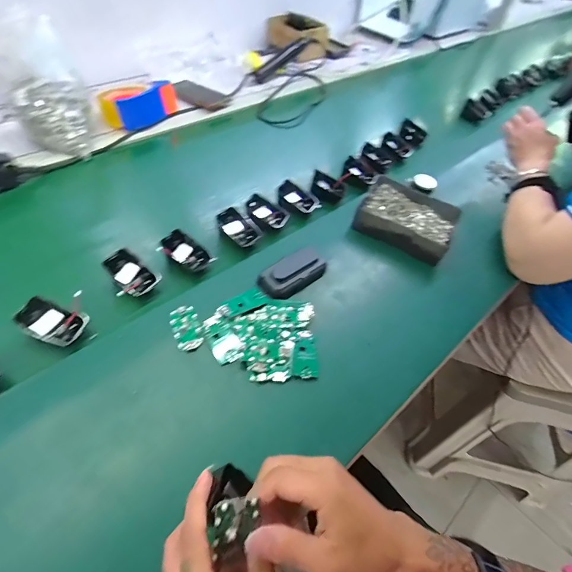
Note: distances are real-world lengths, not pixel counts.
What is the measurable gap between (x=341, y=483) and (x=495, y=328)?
0.599 m

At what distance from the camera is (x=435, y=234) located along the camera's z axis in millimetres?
594

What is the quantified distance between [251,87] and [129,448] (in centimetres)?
92.4

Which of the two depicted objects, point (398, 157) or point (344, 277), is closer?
point (344, 277)

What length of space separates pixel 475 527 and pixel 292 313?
1.016 meters

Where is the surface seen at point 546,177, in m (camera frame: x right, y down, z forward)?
(0.437, -0.183, 0.606)

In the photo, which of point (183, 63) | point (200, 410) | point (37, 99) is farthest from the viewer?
point (183, 63)

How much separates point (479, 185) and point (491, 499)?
912mm

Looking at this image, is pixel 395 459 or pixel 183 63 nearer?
pixel 183 63

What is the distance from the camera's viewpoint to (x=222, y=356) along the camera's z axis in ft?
1.443

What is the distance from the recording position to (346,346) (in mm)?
482

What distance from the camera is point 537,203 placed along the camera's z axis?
0.592 m

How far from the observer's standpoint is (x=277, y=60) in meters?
0.971

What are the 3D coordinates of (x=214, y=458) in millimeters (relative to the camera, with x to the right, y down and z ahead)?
(-78, 188, 393)

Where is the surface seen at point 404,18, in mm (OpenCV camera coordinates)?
(401, -900, 1216)

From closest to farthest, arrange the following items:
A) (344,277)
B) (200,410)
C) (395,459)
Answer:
(200,410)
(344,277)
(395,459)

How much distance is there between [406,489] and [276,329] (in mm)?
891

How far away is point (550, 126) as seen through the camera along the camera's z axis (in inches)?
28.74

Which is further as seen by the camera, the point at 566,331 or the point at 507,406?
the point at 507,406

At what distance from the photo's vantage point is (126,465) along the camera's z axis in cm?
36.4

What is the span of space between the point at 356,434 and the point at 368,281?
234 millimetres

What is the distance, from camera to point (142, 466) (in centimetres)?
36.8

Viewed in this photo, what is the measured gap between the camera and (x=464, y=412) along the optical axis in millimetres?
956
